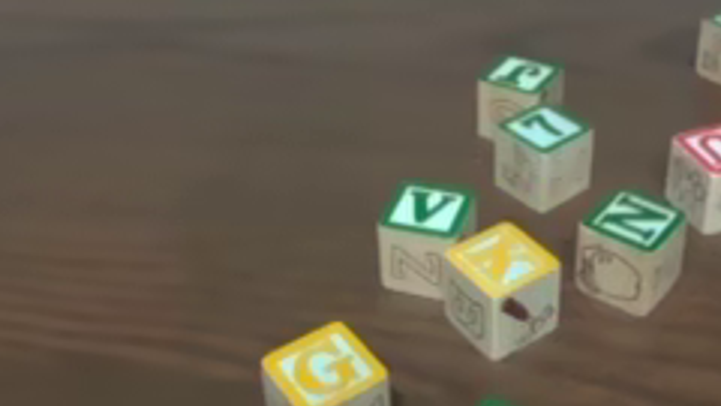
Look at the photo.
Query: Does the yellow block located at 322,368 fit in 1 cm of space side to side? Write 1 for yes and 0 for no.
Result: 0
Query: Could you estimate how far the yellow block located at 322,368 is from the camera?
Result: 29.9 cm
